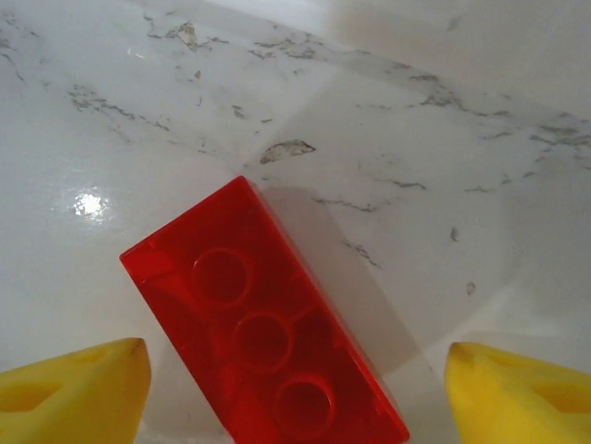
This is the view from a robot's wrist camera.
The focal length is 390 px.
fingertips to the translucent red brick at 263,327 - 0.018 metres
